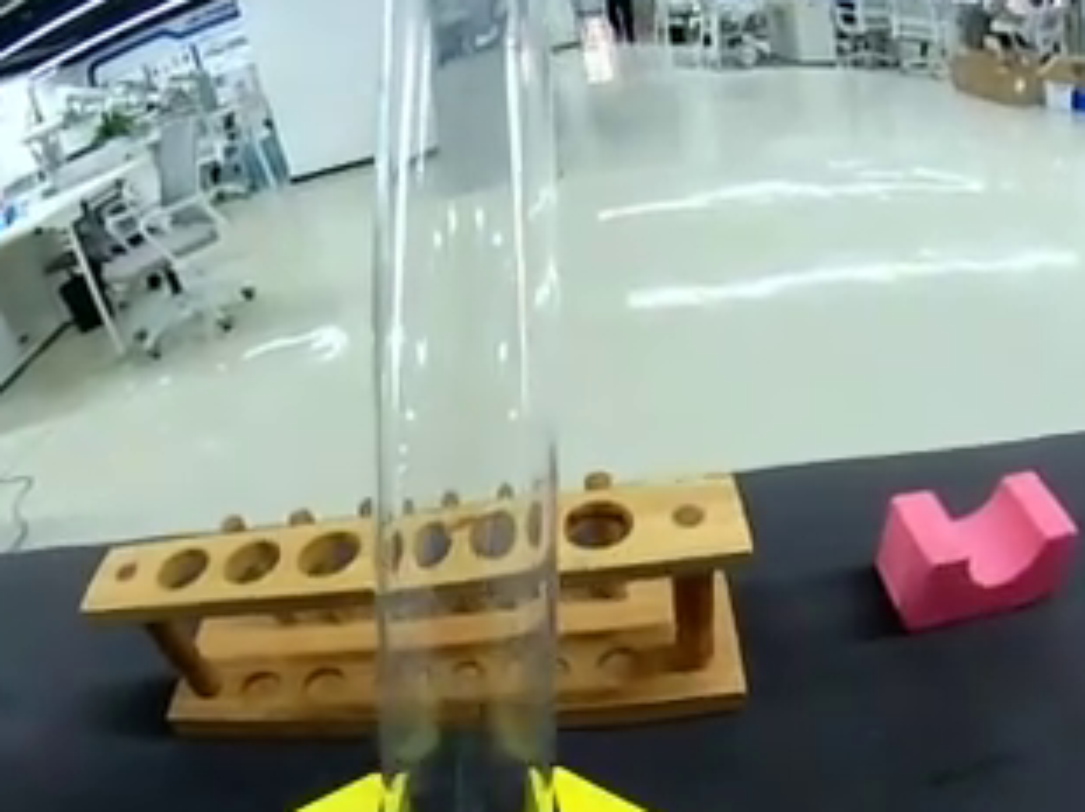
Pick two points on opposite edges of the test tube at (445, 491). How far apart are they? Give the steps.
Real size ≈ 2.0 cm
Edges: (379, 491), (554, 491)
Size in the image = 554 - 379 = 175 px
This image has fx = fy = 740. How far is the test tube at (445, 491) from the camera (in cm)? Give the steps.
Depth = focal length · real size / size in the image = 740 · 2.0 / 175 = 8.5 cm
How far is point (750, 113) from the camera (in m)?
3.985
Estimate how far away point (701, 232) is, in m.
2.694
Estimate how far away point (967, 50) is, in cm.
404.3
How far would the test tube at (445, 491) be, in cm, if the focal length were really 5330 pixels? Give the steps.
Depth = focal length · real size / size in the image = 5330 · 2.0 / 175 = 60.9 cm
